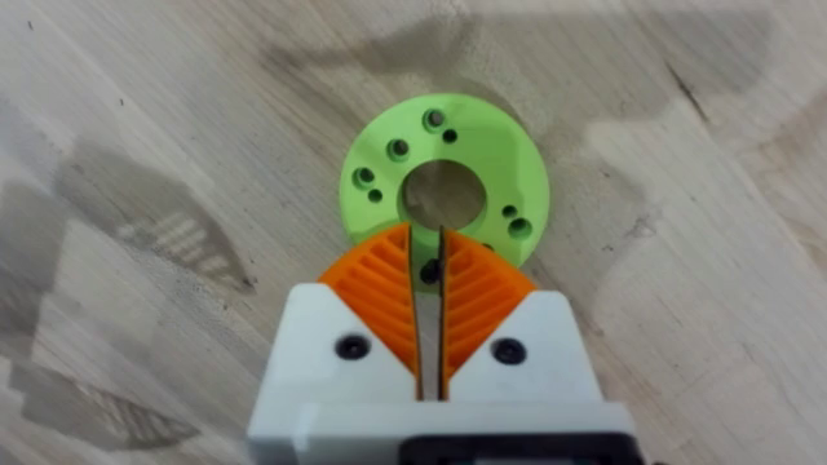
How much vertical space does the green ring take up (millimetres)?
28
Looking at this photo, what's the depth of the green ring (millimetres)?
189
